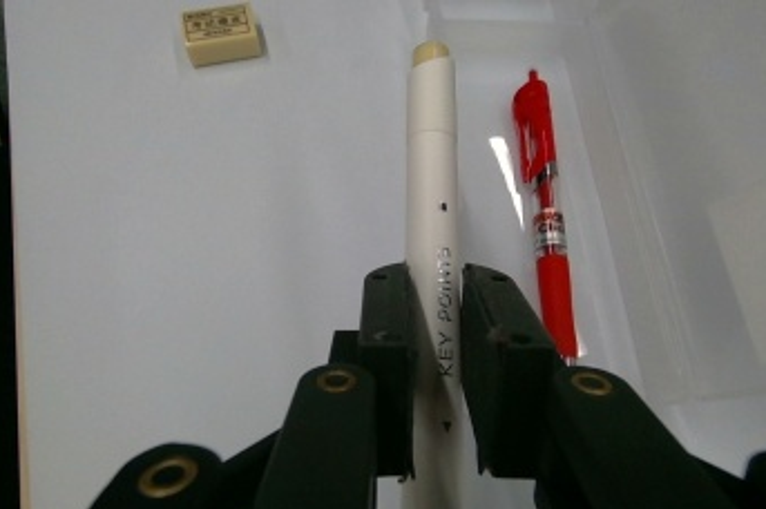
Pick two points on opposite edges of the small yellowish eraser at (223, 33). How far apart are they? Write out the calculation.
Real span ≈ 3.0 cm
Endpoints: (186, 40), (254, 28)
Apparent span = √((254 - 186)² + (40 - 28)²) = 69 px
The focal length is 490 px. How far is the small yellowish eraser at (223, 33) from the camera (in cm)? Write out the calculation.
Depth = focal length · real span / apparent span = 490 · 3.0 / 69 = 21.3 cm
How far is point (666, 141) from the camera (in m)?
0.220
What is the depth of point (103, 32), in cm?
23.0
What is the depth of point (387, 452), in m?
0.073
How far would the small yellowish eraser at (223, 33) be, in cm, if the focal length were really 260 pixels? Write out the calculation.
Depth = focal length · real span / apparent span = 260 · 3.0 / 69 = 11.3 cm
